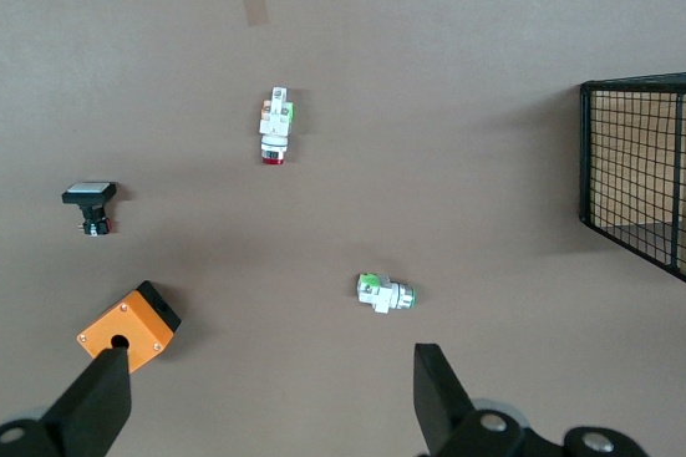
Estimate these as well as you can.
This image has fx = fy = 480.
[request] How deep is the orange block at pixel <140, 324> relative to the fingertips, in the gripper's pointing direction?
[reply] It's 35.7 cm.
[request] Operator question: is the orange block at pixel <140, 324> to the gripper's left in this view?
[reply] yes
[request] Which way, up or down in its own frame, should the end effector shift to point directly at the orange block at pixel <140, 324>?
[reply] You'd move down.
